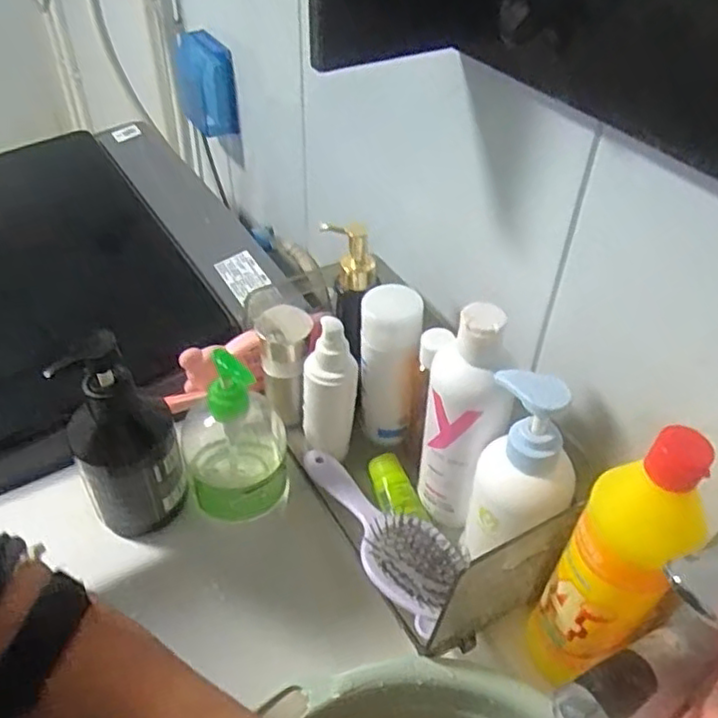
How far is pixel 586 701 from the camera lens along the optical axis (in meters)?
0.35

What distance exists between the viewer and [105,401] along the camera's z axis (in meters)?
0.48

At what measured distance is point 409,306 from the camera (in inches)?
20.44

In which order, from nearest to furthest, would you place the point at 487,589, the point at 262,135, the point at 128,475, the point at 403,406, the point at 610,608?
the point at 610,608
the point at 487,589
the point at 128,475
the point at 403,406
the point at 262,135

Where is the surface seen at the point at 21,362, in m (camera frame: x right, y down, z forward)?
(-0.316, 0.003, 0.634)

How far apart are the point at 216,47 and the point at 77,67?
1.28 metres

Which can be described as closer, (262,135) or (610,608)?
(610,608)

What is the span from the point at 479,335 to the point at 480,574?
0.15 meters

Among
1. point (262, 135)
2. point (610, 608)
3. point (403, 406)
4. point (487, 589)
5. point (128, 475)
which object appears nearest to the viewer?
point (610, 608)

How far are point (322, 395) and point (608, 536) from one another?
26.1 centimetres

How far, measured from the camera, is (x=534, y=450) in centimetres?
43.6

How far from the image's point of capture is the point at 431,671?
459 millimetres

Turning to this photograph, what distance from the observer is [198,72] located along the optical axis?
3.089 feet

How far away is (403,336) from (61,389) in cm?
30.1

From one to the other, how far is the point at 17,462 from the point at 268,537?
22.0 centimetres

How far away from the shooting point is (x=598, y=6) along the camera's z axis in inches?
15.55

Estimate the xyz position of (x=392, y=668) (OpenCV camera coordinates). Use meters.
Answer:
(0.023, 0.209, 0.456)

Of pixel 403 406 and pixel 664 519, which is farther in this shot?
pixel 403 406

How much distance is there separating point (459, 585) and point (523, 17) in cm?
32.4

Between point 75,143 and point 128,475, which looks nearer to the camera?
point 128,475

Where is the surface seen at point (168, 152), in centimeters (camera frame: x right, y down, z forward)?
(-29.2, -31.7, 103.7)

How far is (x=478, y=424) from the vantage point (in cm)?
46.6

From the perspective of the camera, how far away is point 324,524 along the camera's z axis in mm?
578
